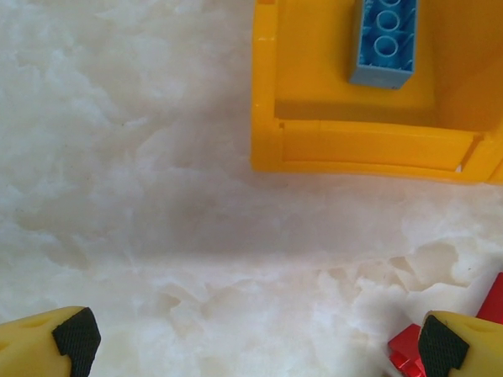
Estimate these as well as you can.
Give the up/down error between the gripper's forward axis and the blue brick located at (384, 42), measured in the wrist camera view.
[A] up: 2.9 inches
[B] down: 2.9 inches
A
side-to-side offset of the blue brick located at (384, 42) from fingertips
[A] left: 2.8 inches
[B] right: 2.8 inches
B
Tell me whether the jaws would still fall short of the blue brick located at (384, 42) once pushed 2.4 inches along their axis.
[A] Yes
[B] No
A
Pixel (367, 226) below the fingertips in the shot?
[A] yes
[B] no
B
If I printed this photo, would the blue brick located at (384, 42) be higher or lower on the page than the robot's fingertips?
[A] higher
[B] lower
A
